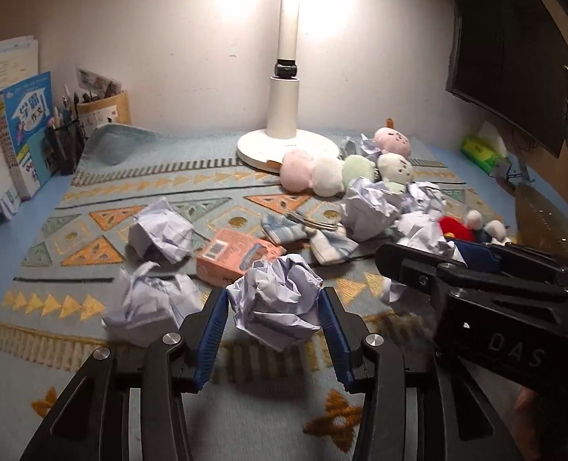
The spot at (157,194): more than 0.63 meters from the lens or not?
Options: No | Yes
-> No
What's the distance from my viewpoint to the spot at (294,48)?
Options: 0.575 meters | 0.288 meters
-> 0.288 meters
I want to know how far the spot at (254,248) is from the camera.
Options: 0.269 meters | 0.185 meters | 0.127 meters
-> 0.185 meters
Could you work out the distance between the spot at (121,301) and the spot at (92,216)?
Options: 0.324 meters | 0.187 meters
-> 0.187 meters
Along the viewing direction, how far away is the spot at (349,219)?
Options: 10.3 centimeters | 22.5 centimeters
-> 22.5 centimeters
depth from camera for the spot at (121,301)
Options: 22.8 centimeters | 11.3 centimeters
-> 11.3 centimeters
